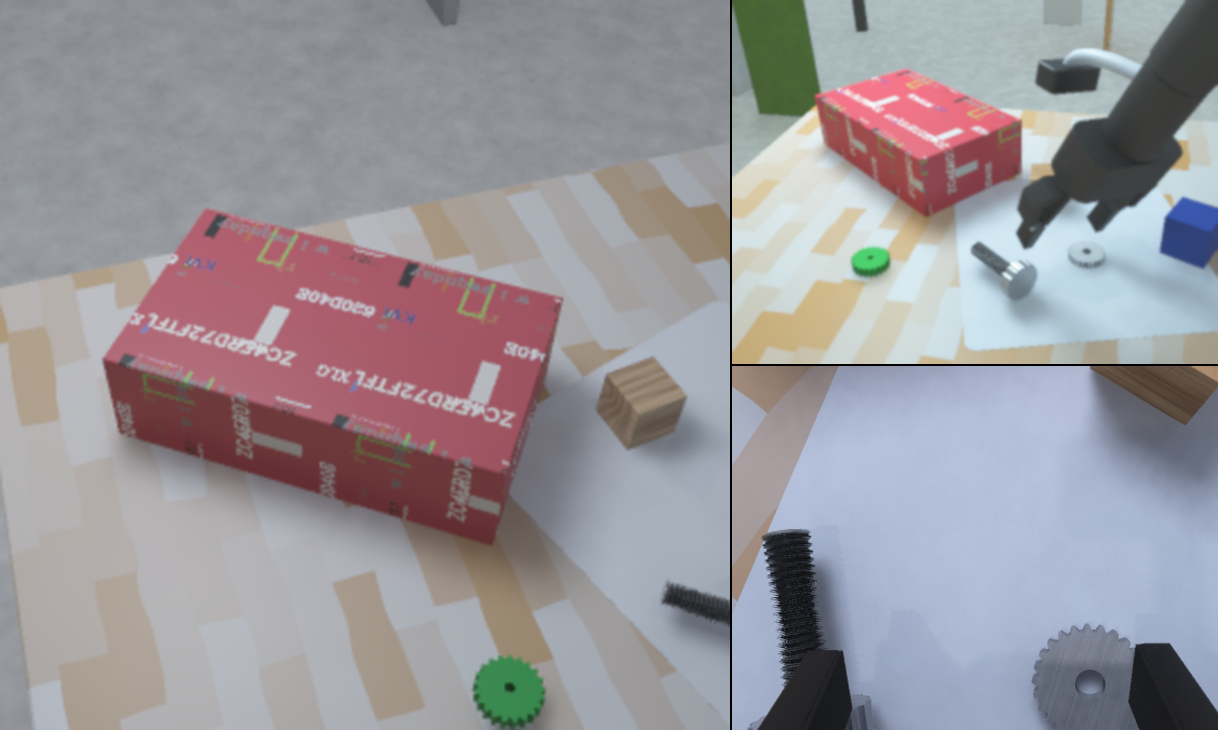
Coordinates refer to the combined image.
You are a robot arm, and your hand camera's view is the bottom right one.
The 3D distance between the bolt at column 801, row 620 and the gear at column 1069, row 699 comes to 3.6 in.
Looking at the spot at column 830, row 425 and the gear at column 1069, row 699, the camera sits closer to the gear at column 1069, row 699.
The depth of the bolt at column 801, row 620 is 6.3 in.
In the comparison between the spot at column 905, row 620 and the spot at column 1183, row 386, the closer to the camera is the spot at column 1183, row 386.
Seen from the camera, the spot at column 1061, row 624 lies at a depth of 6.6 in.
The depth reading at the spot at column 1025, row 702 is 6.7 in.
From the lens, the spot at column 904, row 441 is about 7.1 in away.
